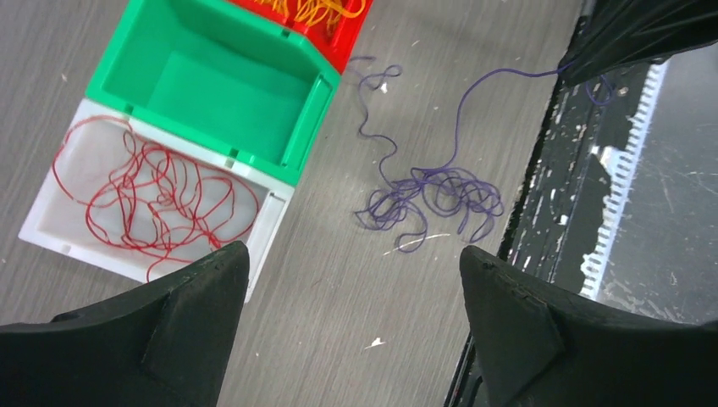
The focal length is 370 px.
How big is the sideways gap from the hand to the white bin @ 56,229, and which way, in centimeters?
24.1 left
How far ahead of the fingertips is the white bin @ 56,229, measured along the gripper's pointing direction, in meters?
0.090
